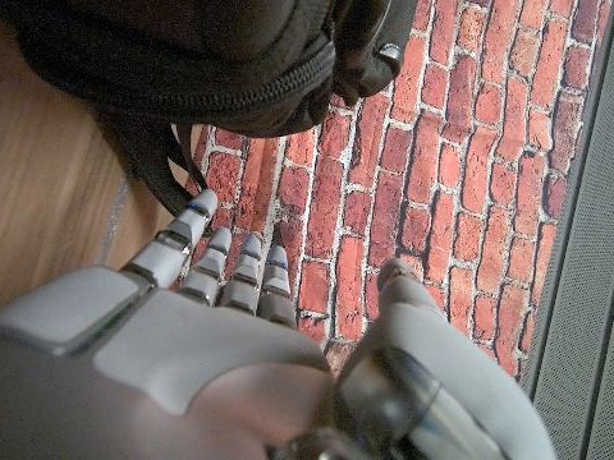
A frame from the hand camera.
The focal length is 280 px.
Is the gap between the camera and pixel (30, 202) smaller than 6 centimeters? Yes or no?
No
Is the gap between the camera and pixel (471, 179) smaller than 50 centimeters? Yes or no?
No
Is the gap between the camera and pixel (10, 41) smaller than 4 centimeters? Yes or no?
No
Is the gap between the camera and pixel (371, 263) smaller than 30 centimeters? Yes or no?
No
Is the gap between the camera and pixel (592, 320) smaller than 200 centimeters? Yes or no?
Yes
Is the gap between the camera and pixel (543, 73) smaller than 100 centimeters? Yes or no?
Yes
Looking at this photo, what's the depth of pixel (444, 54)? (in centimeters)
Looks like 67.1 centimeters.
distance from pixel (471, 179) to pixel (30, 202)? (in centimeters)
They're about 74.1 centimeters apart.
